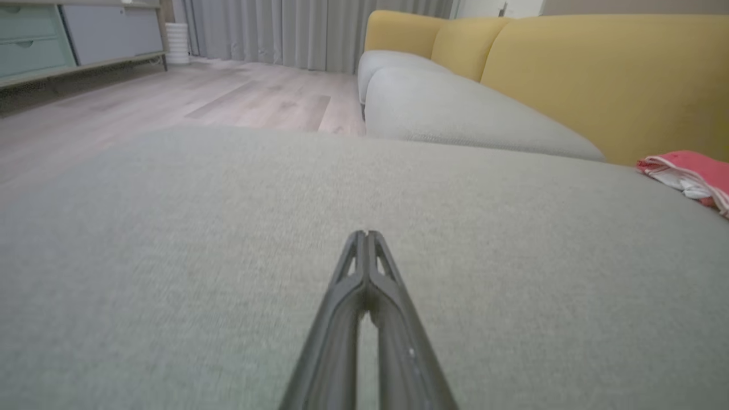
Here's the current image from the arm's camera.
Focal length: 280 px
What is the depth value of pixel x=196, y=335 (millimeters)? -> 148 millimeters
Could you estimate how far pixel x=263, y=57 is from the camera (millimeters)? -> 3267 millimeters
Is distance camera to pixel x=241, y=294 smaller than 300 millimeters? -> Yes
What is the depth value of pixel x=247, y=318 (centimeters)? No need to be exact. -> 16 centimeters
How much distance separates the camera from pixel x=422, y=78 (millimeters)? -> 1101 millimeters
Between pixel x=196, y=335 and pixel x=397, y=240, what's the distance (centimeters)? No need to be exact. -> 14 centimeters
